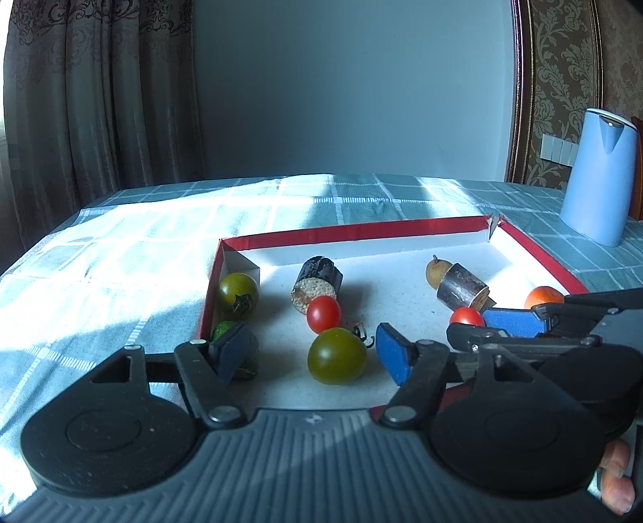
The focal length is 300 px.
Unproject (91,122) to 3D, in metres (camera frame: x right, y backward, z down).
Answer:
(-0.612, -0.591, -0.365)

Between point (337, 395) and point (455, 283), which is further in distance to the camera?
point (455, 283)

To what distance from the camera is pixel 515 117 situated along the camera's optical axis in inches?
29.34

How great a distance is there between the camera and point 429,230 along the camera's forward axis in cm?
30.9

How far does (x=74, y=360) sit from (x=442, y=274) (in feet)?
1.038

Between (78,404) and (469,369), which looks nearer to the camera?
(78,404)

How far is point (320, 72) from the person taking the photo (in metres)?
0.950

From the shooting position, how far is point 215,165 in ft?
3.995

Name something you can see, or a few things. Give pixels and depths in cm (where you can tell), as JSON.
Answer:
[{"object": "small green fruit", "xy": [223, 330]}, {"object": "teal checked cloth", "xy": [168, 225], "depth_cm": 38.6}, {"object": "large green tomato", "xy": [336, 354], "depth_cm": 15.2}, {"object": "pale blue jug", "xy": [598, 177]}]

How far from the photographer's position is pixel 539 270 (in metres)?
0.251

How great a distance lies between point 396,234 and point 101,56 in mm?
960

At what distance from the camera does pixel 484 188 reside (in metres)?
0.546

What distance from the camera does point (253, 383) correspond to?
17.3 centimetres

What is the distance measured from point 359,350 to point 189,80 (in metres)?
1.287

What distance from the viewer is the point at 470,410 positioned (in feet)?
0.182

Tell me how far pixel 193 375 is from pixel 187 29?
1.380 meters

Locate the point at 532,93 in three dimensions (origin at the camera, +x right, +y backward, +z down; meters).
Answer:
(0.722, -0.684, -0.534)

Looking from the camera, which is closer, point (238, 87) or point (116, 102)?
point (116, 102)
